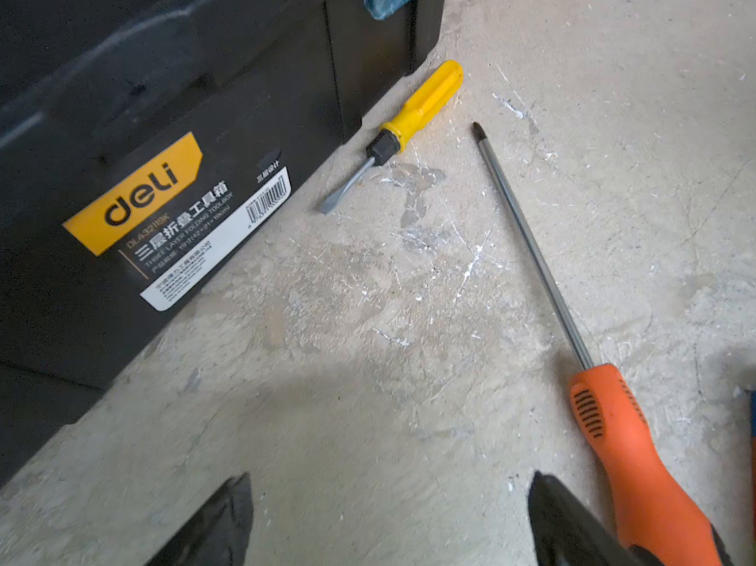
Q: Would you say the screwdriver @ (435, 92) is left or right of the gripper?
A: Right
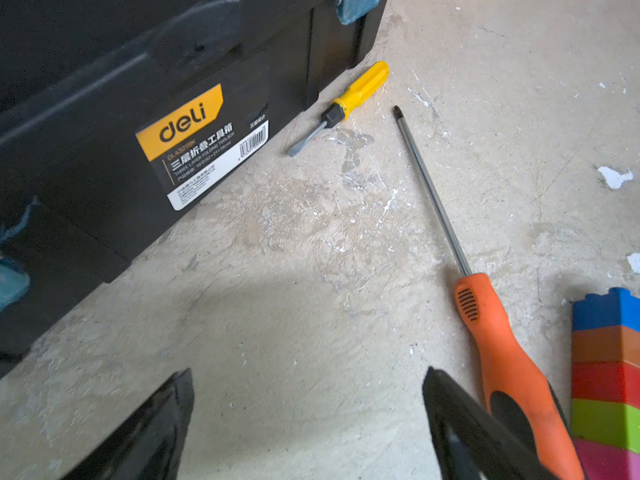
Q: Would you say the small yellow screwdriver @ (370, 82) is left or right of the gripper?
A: Right
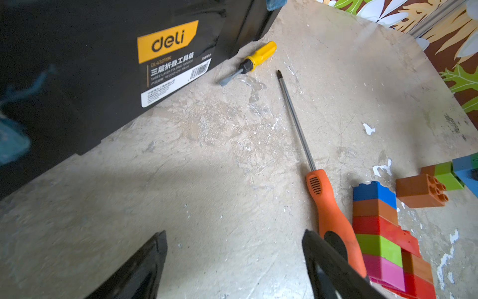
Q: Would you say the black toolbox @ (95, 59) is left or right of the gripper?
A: Left
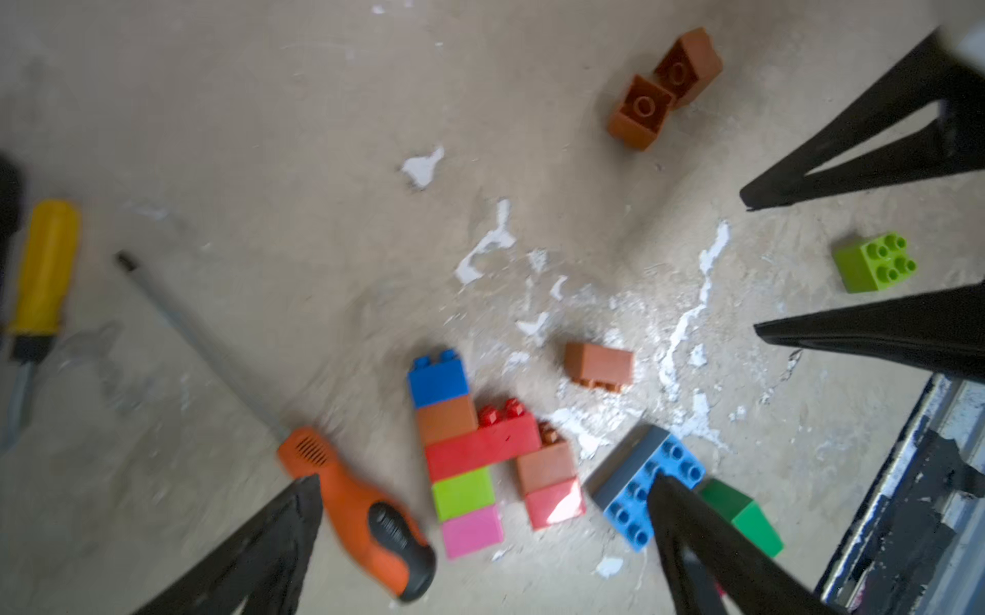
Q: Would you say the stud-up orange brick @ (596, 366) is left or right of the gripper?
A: Right
